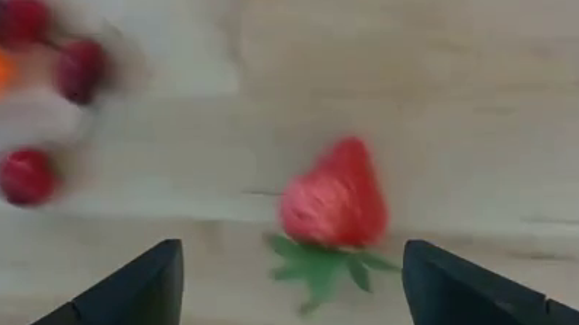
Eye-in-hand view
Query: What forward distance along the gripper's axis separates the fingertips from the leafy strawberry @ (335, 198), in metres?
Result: Estimated 0.032 m.
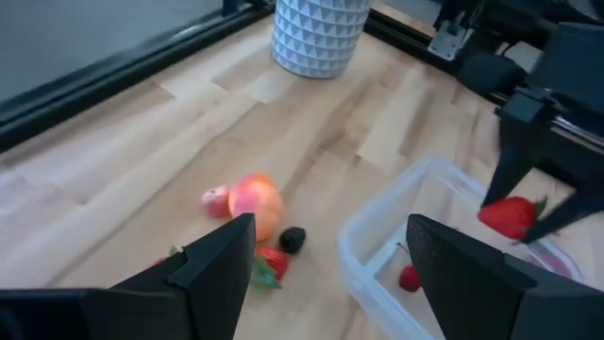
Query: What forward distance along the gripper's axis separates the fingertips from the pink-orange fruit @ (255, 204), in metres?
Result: Estimated 0.155 m.
